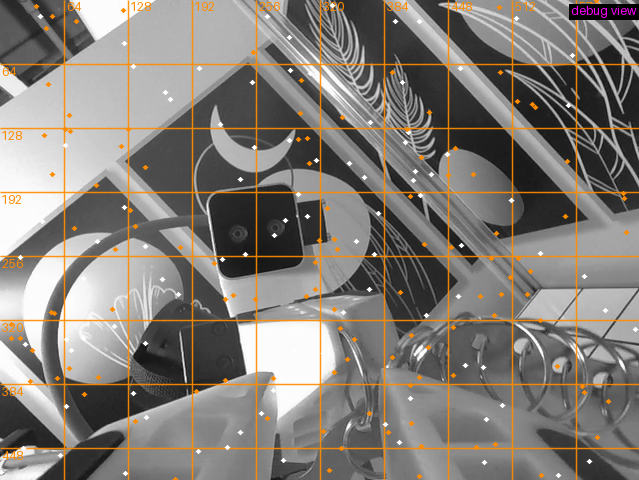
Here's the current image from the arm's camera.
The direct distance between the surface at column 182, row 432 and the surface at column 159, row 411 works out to 0.6 centimeters.
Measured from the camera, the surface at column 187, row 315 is 25.3 centimeters away.
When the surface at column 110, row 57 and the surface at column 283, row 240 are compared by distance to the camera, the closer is the surface at column 283, row 240.
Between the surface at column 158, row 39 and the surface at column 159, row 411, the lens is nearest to the surface at column 159, row 411.
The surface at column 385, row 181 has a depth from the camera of 79.7 centimeters.
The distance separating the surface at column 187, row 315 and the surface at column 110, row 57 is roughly 68.9 centimeters.
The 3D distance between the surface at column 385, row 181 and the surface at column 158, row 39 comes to 52.0 centimeters.
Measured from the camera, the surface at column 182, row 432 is 7.1 centimeters away.
